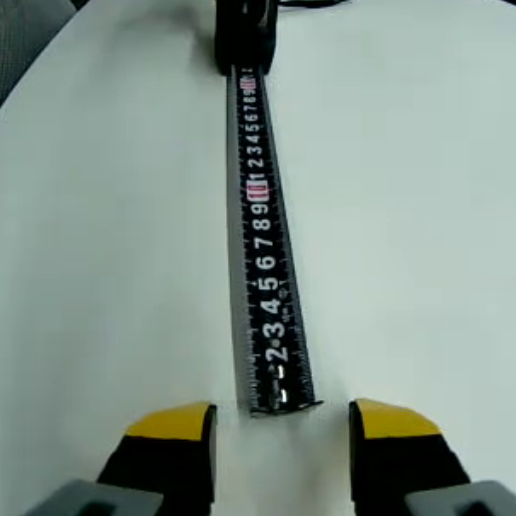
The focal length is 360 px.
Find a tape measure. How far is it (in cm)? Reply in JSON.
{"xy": [269, 332], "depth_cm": 13.2}
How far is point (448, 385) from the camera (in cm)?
13.8
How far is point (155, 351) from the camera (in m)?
0.137
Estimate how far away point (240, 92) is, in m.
0.221
